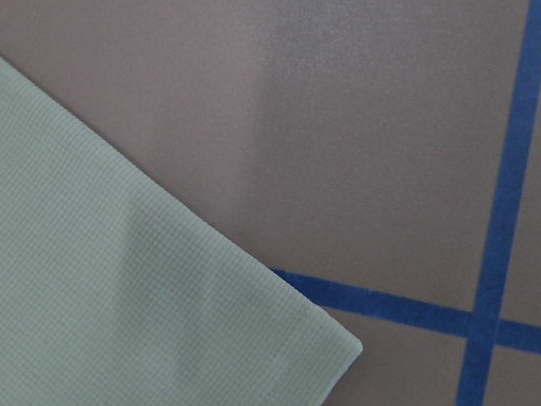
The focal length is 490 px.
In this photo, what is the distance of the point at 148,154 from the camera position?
0.197 meters

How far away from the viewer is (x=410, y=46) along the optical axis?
19.7cm

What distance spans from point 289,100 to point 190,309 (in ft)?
0.301

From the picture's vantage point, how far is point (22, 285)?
19.5cm

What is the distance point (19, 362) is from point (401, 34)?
0.200m

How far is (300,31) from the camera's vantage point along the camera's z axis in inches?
7.79

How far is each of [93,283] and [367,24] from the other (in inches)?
5.94

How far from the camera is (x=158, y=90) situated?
19.8 cm

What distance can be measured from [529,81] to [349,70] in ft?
0.234

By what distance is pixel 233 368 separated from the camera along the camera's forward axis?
0.630ft

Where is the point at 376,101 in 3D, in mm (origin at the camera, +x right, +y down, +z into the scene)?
(42, -41, 196)

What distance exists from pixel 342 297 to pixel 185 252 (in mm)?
63

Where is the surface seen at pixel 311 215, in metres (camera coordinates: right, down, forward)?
(0.016, 0.005, 0.194)

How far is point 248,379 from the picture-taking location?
19.2cm

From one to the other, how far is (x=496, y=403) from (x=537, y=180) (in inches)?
3.41

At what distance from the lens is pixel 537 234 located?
0.192 meters

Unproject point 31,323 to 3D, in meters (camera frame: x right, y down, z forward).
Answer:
(-0.094, 0.048, 0.194)

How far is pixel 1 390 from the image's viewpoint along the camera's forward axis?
19.3 centimetres
